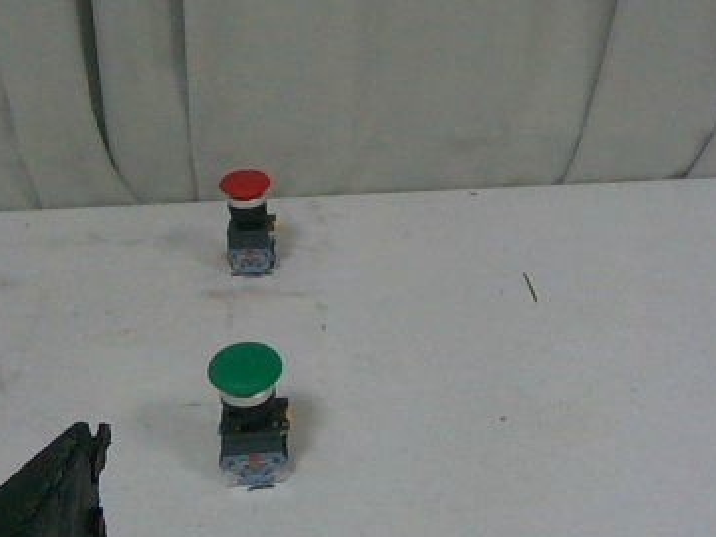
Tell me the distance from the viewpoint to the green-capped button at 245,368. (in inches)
15.9 in.
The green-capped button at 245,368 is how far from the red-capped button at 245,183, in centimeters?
21.4 cm.
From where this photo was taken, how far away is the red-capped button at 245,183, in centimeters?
58.7 cm.
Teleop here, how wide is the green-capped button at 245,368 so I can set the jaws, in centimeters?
3.8 cm.
